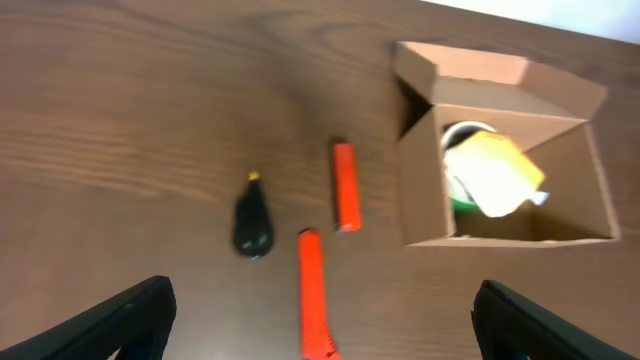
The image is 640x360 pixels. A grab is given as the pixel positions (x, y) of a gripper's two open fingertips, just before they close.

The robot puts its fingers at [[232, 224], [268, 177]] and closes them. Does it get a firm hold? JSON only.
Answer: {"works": false, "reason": "finger_hits_object"}

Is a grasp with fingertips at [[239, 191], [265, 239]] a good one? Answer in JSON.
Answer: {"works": false, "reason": "finger_hits_object"}

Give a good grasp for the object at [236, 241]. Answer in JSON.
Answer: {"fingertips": [[224, 215], [280, 215]]}

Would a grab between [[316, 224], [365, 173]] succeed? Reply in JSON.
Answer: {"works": true}

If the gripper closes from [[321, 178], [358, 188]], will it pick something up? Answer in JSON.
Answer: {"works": true}

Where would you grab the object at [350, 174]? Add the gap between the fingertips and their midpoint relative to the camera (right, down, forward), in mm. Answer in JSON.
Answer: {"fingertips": [[323, 190], [358, 190]], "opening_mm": 42, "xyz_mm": [23, 11, 382]}

